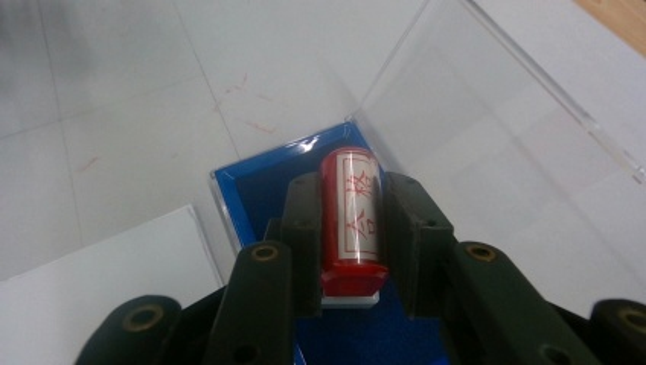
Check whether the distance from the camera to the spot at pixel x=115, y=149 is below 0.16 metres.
no
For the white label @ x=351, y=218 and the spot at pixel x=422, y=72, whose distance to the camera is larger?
spot at pixel x=422, y=72
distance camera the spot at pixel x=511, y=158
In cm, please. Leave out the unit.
20.2
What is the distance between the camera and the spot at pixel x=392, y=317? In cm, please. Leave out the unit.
14.6
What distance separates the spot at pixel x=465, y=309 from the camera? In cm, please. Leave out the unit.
6.0
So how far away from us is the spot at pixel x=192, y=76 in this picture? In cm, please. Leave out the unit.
22.3
